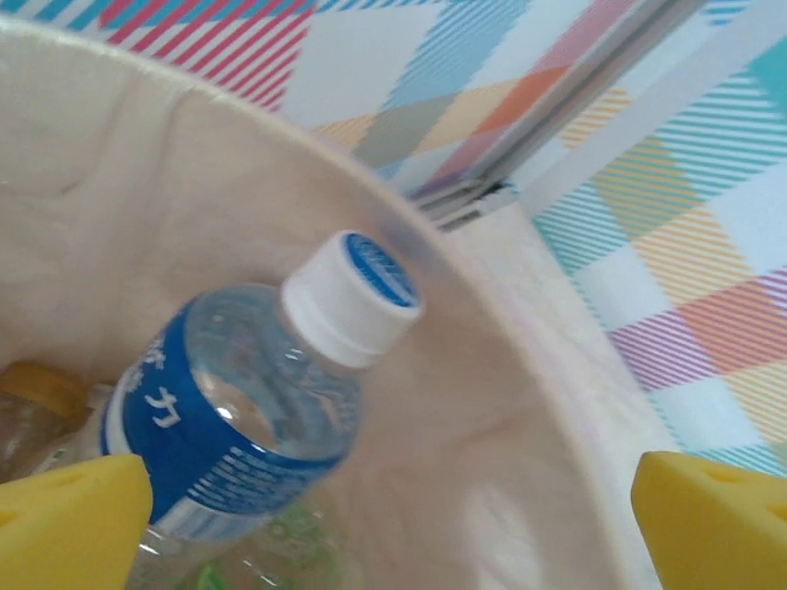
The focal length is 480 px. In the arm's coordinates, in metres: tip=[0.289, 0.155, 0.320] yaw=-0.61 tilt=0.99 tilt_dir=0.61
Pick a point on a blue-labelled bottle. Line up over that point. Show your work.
Blue-labelled bottle: at (247, 392)
Going straight down, the gripper lands at: (313, 493)
Error right in the picture ≈ -0.022 m
Error up in the picture ≈ 0.023 m
Picture right, in the arm's axes = (cos(yaw), sin(yaw)) = (cos(-0.61), sin(-0.61)) = (0.820, -0.573)
Picture up, in the arm's axes = (-sin(yaw), cos(yaw)) = (0.573, 0.820)
Move = error right · picture right + error up · picture up = -0.022 · (0.820, -0.573) + 0.023 · (0.573, 0.820) = (-0.005, 0.031) m
Target = tip + move = (0.289, 0.155) + (-0.005, 0.031) = (0.284, 0.186) m
Length of the move = √((-0.005)² + 0.031²) = 0.031 m
Already lined up (within 0.02 m)? 0.031 ≥ 0.02, so no
